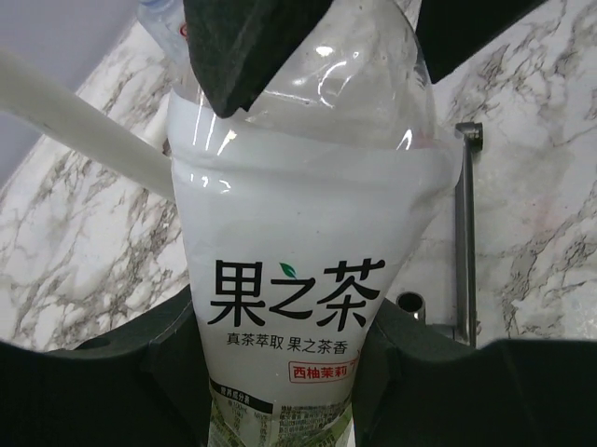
Query: Depth estimate for the spot at pixel [529, 53], please. In inches, please. No need to be exact.
Result: 13 in
Query: Depth estimate for the spot at pixel [368, 100], please. In inches, please. No need to be exact.
Result: 3 in
Query: Depth estimate for the spot at pixel [211, 18], please. In inches, please. No need to be exact.
Result: 2 in
Query: Depth estimate for the spot at pixel [105, 300], please. In inches, please. No need to be exact.
Result: 17 in
Query: Depth estimate for the spot at pixel [492, 149], please. In inches, please. No need to be exact.
Result: 12 in
Query: Depth estimate for the spot at pixel [570, 169], please. In inches, please. No need to be exact.
Result: 11 in
Query: Is the camera more than 1.8 in away from the spot at pixel [227, 74]? Reply YES or NO.
Result: YES
Query: Checking: how far is the spot at pixel [529, 53] from the spot at pixel [492, 149] (inches)? No need to be exact.
Result: 4 in
